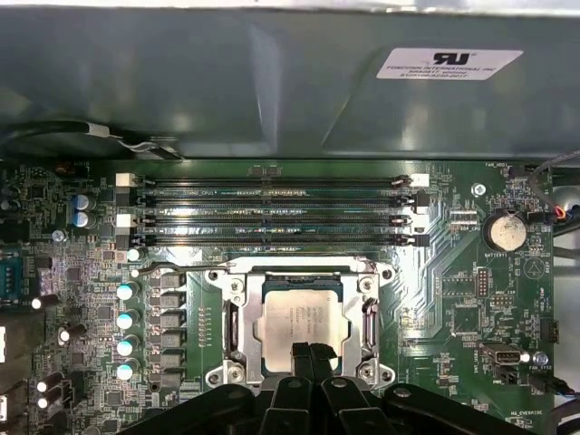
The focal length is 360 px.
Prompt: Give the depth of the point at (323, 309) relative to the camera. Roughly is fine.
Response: about 19 centimeters

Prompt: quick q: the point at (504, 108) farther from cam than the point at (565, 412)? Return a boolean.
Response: false

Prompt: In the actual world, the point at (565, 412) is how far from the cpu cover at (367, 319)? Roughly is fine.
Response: about 11 centimeters

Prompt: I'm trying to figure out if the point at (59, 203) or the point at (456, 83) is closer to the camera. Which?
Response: the point at (456, 83)

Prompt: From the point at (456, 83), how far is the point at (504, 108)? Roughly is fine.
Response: about 3 centimeters

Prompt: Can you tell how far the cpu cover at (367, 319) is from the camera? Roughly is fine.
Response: about 19 centimeters

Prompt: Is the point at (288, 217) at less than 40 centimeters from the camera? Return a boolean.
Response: true

